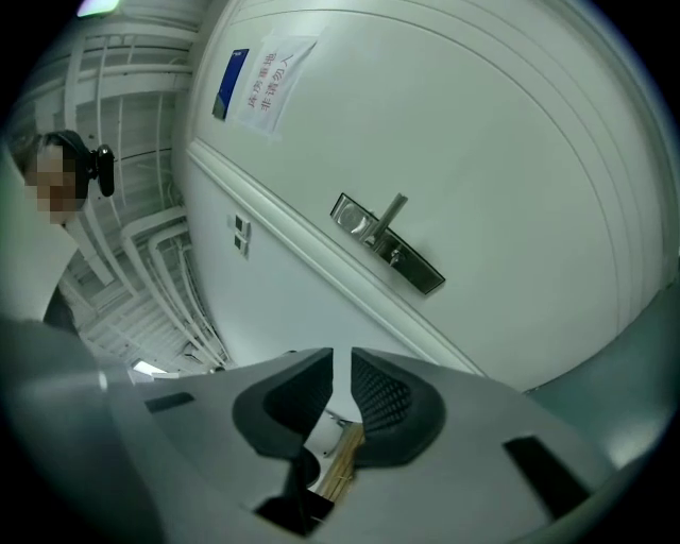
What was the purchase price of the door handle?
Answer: The photo cannot show that.
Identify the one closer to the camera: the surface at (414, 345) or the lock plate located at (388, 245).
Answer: Between the lock plate located at (388, 245) and the surface at (414, 345), the nearer to the camera turns out to be the lock plate located at (388, 245).
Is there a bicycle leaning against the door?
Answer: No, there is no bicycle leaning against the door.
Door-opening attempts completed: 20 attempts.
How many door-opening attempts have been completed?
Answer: A total of 20 attempts have been completed.
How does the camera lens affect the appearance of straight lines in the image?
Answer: The wide-angle lens makes straight lines appear noticeably curved.
